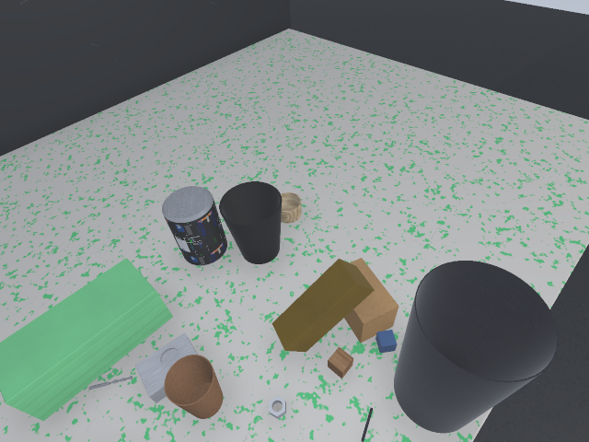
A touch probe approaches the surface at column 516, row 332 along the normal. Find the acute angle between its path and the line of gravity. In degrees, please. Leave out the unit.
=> 88
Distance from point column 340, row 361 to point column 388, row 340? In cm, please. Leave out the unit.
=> 6.8
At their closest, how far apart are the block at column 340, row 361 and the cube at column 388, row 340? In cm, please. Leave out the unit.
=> 3.9
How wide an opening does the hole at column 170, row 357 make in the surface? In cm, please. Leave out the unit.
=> 2.4
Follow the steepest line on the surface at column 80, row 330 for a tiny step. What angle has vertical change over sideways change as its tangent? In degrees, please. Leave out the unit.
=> 0
